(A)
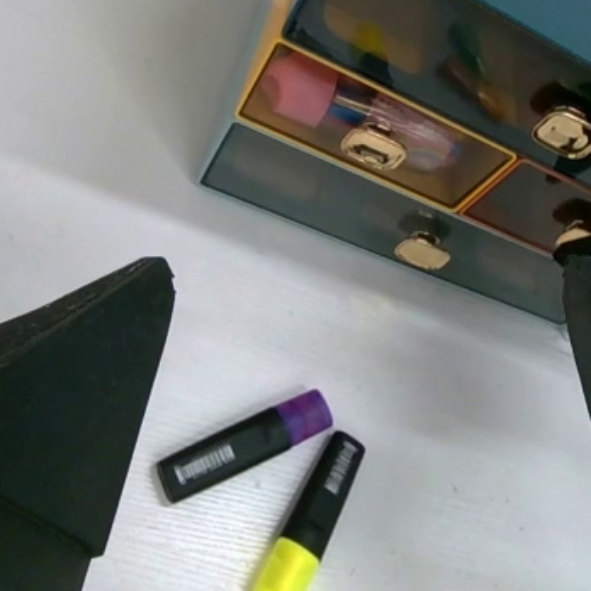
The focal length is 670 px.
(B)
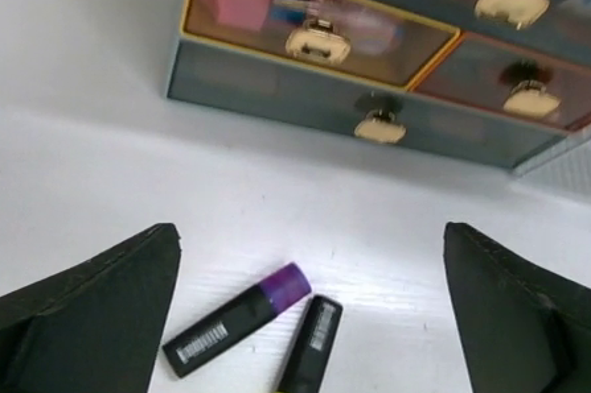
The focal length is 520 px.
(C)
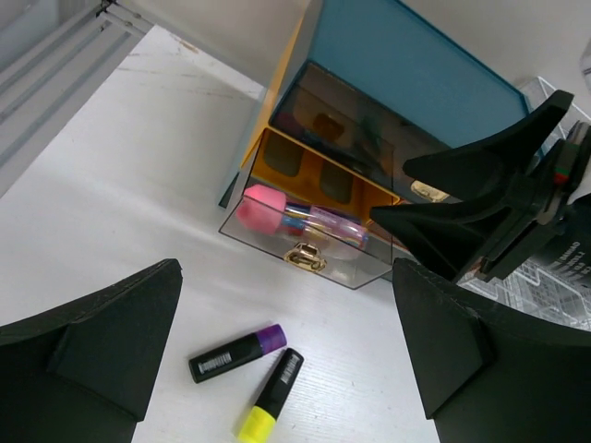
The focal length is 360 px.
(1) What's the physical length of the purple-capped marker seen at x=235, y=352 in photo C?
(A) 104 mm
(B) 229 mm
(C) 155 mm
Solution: (A) 104 mm
